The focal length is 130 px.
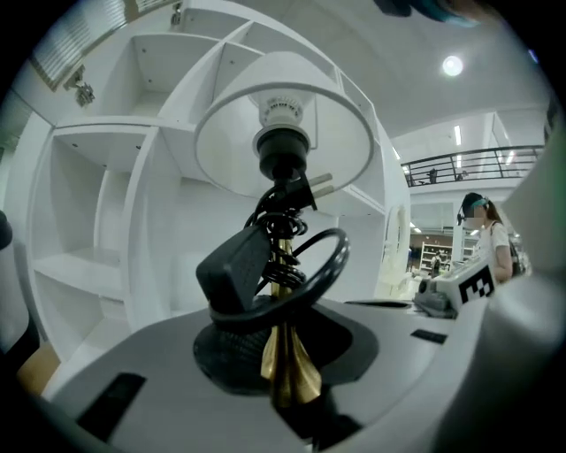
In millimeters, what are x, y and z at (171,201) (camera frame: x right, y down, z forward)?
(-254, -61, 252)

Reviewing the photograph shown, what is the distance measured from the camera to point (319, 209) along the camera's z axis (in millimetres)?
509

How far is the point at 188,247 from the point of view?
0.344m

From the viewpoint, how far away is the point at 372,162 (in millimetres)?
474

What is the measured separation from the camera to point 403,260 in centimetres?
110.4

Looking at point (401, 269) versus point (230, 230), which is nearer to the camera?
point (230, 230)

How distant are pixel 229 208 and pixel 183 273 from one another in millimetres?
246

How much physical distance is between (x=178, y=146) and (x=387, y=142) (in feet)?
6.426

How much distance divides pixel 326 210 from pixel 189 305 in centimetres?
59.0

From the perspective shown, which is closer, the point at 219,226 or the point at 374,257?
the point at 219,226

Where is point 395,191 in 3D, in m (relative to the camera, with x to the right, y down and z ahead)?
(1.252, -0.402, 1.182)

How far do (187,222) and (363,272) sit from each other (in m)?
0.658

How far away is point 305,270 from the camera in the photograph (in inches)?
21.38

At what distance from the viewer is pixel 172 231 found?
0.961ft

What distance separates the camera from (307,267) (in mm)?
547

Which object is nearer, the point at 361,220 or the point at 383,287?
the point at 361,220

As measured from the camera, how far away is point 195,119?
9.28 inches

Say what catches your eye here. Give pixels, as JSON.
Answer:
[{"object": "white-shaded table lamp", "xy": [283, 134]}]
